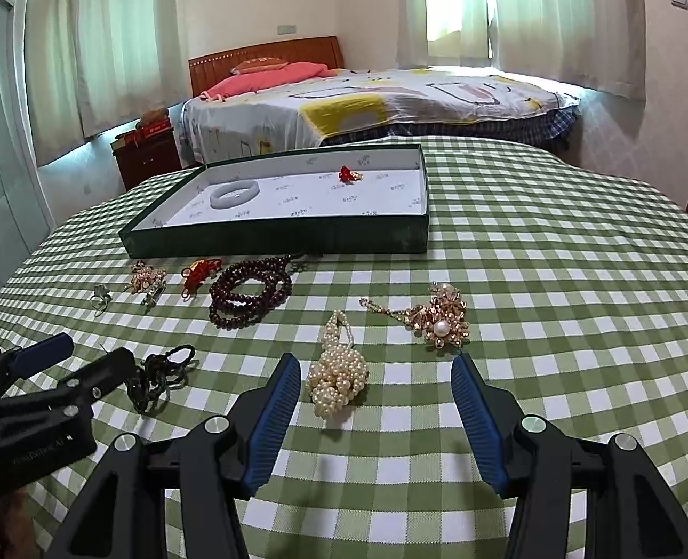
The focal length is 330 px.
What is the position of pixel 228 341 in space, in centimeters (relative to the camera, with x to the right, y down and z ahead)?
(-7.8, 4.1, 20.9)

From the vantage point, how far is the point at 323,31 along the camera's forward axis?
2.381 metres

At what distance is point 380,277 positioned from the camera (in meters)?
0.244

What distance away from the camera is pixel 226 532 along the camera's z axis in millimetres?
45

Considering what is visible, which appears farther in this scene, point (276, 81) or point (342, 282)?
point (276, 81)

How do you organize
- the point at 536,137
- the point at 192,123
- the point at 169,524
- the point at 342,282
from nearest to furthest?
the point at 169,524 < the point at 342,282 < the point at 536,137 < the point at 192,123

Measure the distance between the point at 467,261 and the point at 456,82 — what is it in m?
1.198

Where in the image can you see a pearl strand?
(338,375)

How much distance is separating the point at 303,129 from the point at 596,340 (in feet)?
2.135

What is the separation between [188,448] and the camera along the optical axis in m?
0.066

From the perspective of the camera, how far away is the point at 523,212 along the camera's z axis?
0.302 m

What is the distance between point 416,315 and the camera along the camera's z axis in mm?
202

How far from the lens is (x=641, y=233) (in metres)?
0.250

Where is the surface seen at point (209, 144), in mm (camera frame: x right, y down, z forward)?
(-678, -660, 1441)

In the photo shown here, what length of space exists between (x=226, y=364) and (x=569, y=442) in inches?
7.29

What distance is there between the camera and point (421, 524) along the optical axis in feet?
0.348

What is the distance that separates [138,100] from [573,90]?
279.3 cm

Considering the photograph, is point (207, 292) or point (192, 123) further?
point (192, 123)

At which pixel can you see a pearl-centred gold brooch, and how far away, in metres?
[440,321], 0.181 metres
